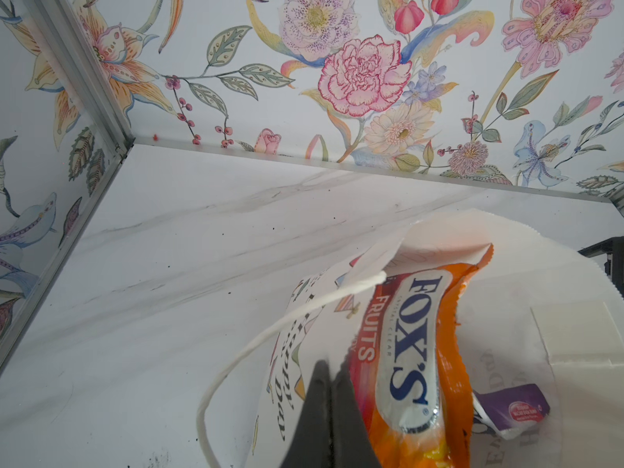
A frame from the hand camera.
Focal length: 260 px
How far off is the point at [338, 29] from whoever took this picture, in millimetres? About 388 mm
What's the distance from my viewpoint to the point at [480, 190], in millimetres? About 562 mm
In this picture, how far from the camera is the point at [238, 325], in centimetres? About 36.3 cm
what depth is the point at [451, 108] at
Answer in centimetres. About 48.1 cm
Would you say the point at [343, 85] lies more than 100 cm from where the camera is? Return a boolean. False
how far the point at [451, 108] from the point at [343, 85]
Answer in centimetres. About 21.6 cm
